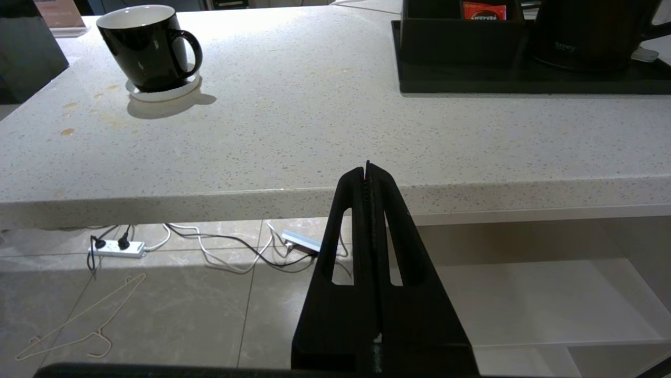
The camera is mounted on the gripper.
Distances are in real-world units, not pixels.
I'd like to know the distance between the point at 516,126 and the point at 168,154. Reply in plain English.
Roughly 0.382m.
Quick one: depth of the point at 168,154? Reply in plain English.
The depth is 0.360m.
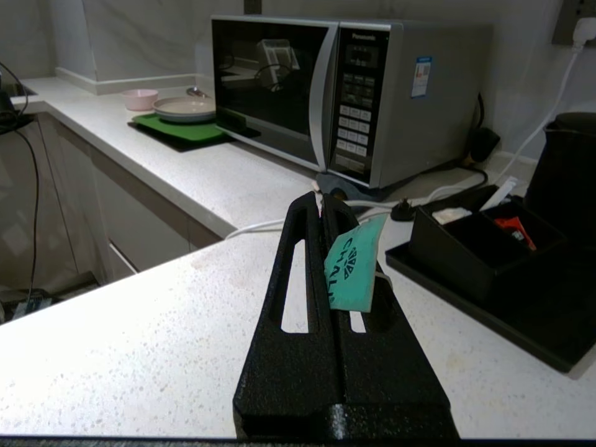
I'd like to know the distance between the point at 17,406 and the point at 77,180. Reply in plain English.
Roughly 1.202m.
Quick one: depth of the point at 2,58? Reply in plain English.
The depth is 1.625m.
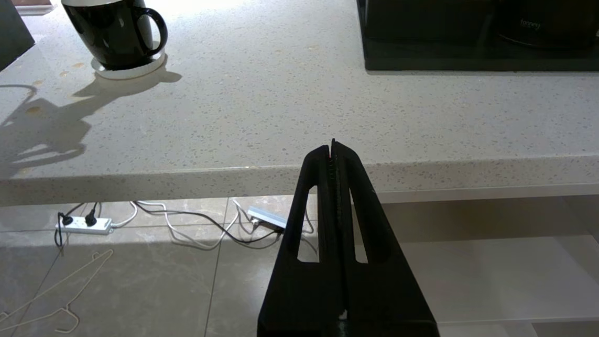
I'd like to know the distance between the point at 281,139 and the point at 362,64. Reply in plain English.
Roughly 0.188m.
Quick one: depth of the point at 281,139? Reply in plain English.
The depth is 0.338m.
